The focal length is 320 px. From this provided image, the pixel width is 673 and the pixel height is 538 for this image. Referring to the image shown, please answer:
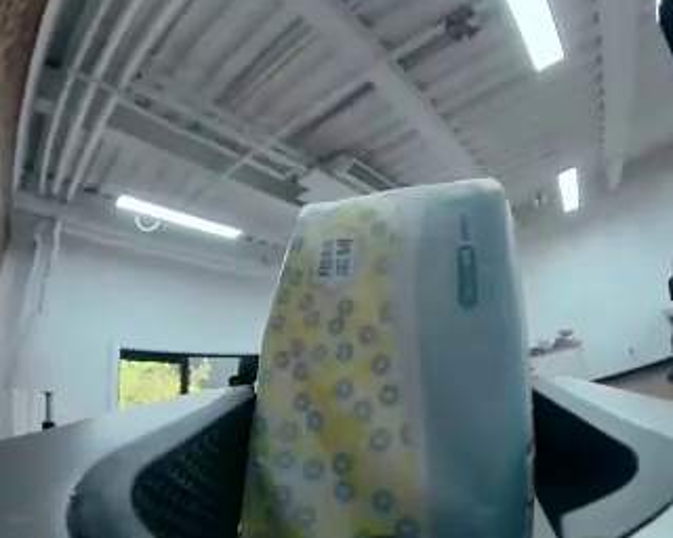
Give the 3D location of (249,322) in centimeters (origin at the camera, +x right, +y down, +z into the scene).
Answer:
(-129.5, 80.9, 474.3)

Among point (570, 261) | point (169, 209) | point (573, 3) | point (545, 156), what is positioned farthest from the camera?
point (570, 261)

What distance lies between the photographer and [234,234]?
313.3 cm

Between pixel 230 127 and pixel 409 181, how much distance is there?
6.443 ft

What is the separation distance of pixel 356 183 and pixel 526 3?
204.7 centimetres

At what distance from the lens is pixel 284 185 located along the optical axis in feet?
9.90

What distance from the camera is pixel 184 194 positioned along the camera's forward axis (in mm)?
3147

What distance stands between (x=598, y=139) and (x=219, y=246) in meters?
4.68

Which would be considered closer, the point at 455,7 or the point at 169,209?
the point at 455,7

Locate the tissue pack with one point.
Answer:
(381, 438)

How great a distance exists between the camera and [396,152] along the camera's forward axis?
9.277 ft

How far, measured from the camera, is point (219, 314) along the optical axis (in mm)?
4397

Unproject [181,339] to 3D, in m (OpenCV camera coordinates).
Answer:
(-1.968, 0.928, 3.947)

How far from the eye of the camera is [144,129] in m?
2.07

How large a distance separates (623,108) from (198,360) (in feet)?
18.47

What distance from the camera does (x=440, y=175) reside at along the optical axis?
10.639 feet

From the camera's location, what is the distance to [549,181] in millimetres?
3501

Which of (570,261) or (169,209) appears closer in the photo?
(169,209)
